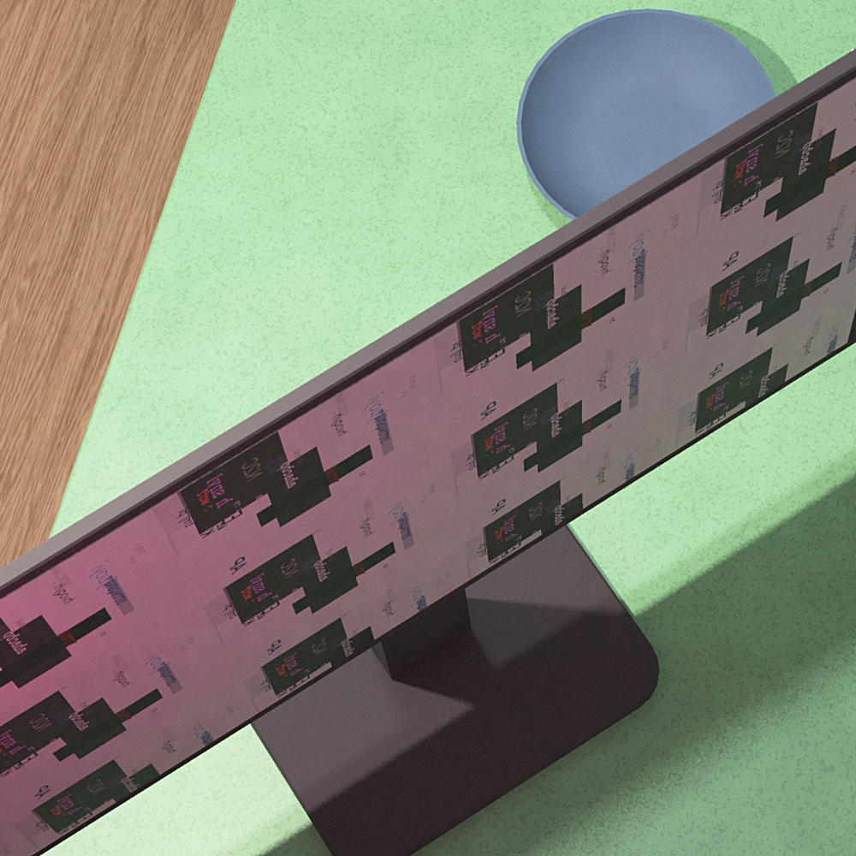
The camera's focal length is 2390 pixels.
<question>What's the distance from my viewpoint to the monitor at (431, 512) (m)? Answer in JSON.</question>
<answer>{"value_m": 1.15}</answer>
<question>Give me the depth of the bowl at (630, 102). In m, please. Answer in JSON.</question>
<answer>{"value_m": 1.52}</answer>
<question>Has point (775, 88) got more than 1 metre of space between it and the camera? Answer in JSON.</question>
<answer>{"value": true}</answer>
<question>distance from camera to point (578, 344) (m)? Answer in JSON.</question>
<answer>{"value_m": 1.08}</answer>
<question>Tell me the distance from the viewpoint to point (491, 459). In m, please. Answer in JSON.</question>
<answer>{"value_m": 1.14}</answer>
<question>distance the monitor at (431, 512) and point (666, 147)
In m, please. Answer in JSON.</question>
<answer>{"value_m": 0.45}</answer>
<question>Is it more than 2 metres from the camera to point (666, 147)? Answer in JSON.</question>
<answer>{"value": false}</answer>
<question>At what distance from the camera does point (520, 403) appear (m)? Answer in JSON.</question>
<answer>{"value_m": 1.10}</answer>
